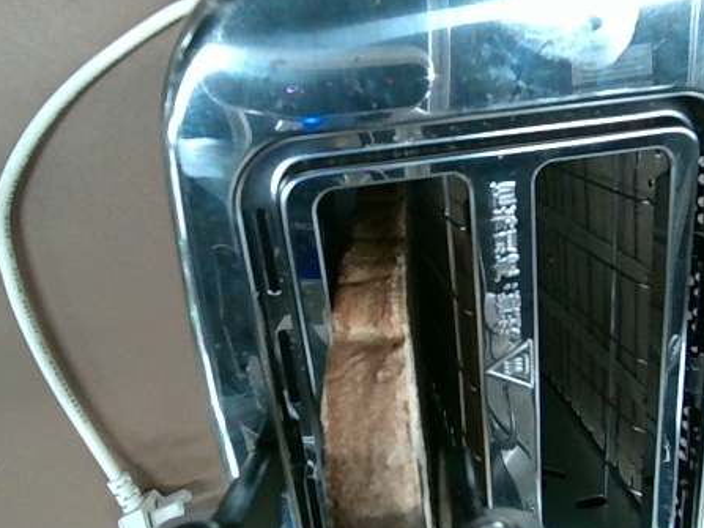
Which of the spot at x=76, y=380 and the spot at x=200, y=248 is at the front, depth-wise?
The spot at x=200, y=248
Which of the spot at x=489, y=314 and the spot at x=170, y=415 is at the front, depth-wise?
The spot at x=489, y=314
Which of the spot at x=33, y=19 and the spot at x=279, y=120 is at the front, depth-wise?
The spot at x=279, y=120
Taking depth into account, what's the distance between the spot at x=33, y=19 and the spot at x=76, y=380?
Roughly 19 cm
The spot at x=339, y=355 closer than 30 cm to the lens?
Yes
